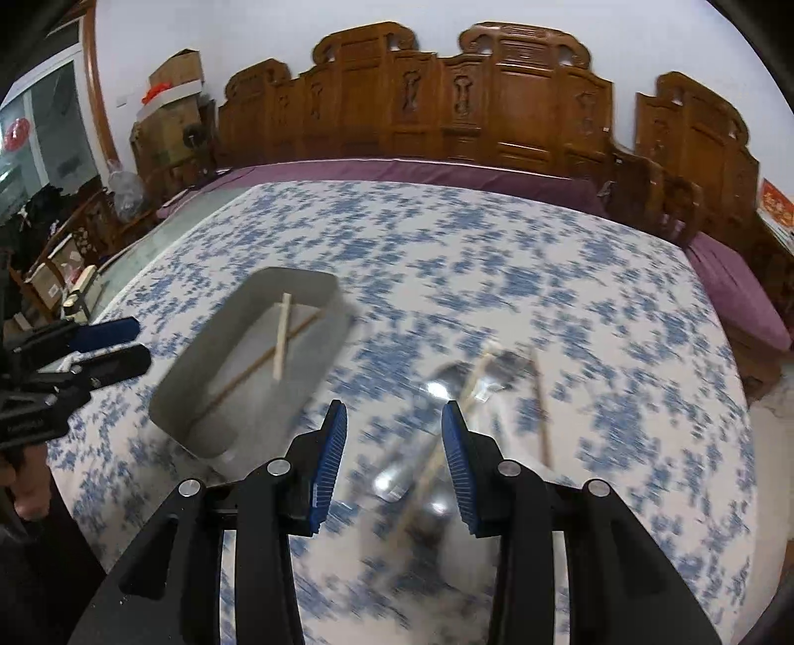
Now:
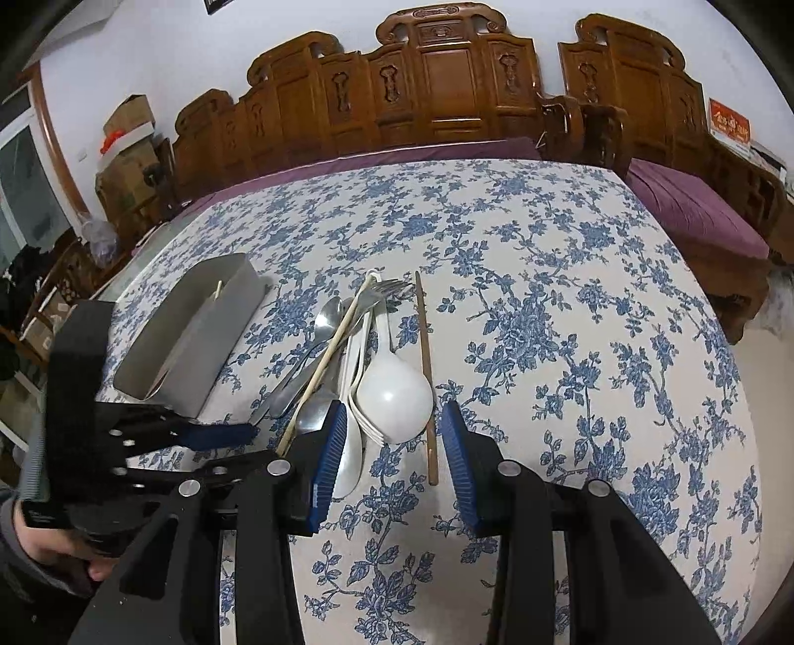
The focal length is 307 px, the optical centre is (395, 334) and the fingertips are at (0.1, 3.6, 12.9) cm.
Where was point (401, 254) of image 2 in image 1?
[509, 316]
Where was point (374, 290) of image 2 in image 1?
[501, 365]
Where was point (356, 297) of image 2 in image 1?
[475, 365]
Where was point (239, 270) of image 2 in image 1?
[334, 298]
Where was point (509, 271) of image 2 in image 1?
[611, 362]
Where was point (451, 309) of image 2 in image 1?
[563, 397]
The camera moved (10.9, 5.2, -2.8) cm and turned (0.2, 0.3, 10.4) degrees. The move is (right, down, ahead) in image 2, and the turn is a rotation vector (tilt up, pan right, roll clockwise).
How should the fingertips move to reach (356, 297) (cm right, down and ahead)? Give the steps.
In image 1: (475, 365)
Lens distortion: small
With the camera's turn undone = (475, 365) rotated by (-0.2, -0.3, -10.4) degrees = (478, 351)
Shift in x = 478 − 356 = 122 px
Pixels from centre = 478 − 395 = 83 px
Depth = (focal length × move right − pixels from centre × move ahead) / shift = (307 × 10.9 − 83 × (-2.8)) / 122 = (3346.3 − (-232.4)) / 122 = 3578.7 / 122 = 29.3 cm
Right of the camera = (x − centre x) × depth / focal length = (356 − 395) × 29.3 / 307 = -3.7 cm
Down from the camera = (y − centre y) × depth / focal length = (297 − 334) × 29.3 / 307 = -3.5 cm
From the fingertips = (right, down, depth) − fingertips = (-3.7, -3.5, 29.3) − (0.1, 3.6, 12.9) = (-3.8, -7.1, 16.4) cm
Would the fingertips close on that exact spot? no
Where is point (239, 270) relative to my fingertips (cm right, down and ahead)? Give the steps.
In image 1: (334, 298)
Lens distortion: too large to triangulate
Depth ≈ 30.1 cm
Right of the camera ≈ -17.1 cm
Down from the camera ≈ -7.1 cm
From the fingertips = (right, down, depth) − fingertips = (-17.1, -7.1, 30.1) − (0.1, 3.6, 12.9) = (-17.2, -10.7, 17.2) cm
Would the fingertips close on that exact spot? no
